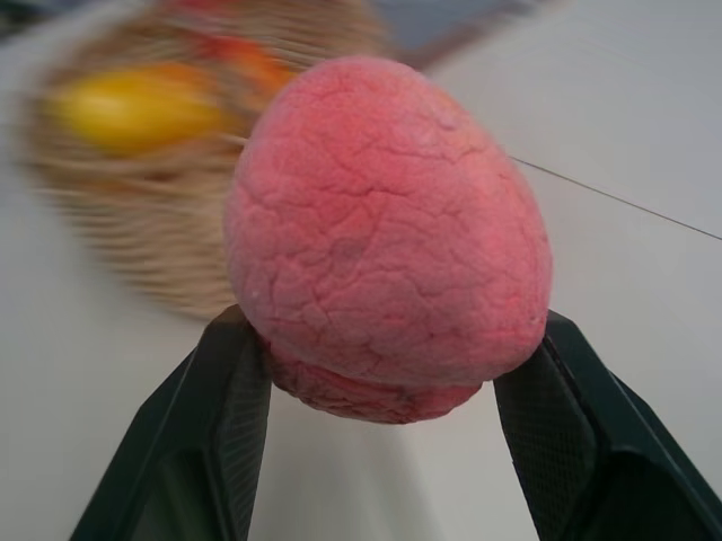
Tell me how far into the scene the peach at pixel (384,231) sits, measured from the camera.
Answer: Approximately 61 mm.
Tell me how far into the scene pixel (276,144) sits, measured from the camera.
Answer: Approximately 67 mm.
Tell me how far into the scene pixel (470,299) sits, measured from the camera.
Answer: Approximately 61 mm.
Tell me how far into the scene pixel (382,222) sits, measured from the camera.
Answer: Approximately 61 mm.
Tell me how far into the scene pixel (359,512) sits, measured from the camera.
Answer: Approximately 172 mm.
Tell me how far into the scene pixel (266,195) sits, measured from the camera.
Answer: Approximately 66 mm.
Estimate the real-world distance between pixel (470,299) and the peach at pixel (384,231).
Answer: Somewhere around 15 mm.
